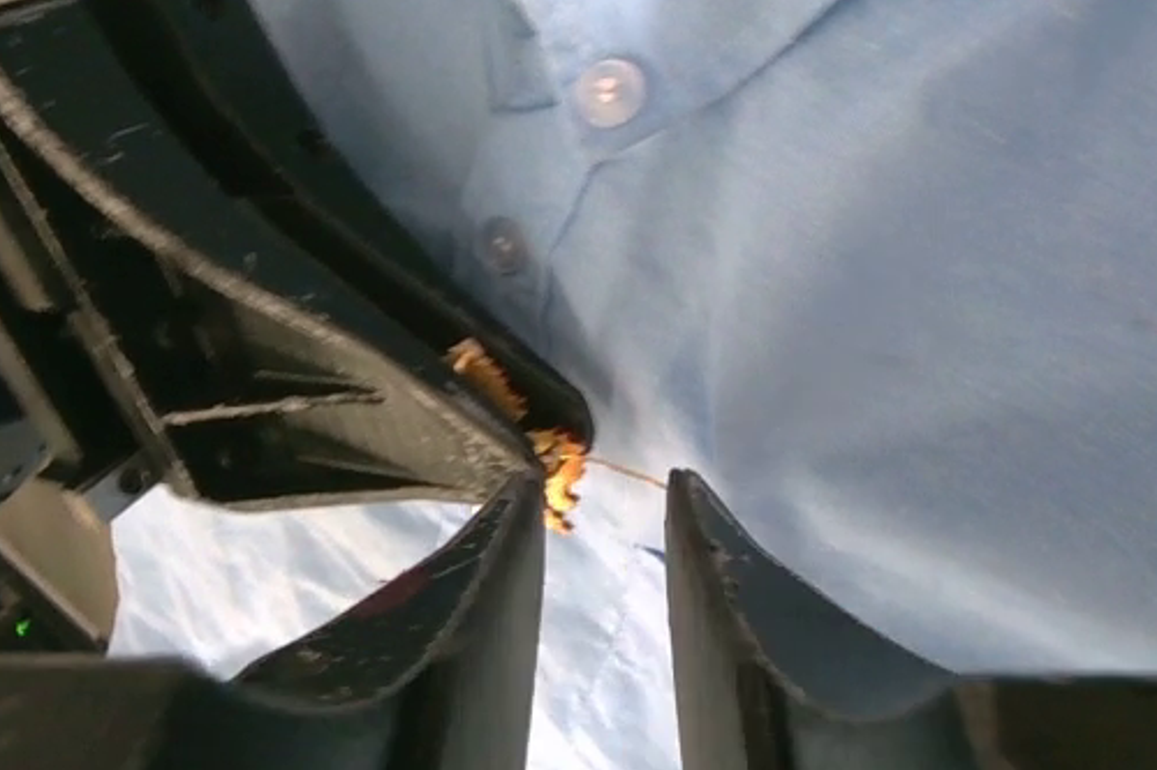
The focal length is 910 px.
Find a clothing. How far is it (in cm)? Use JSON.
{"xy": [901, 144], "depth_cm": 14.8}
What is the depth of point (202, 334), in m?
0.184
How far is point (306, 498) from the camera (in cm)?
18.8
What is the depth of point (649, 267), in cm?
18.7
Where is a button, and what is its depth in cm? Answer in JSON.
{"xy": [614, 86], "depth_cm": 15.7}
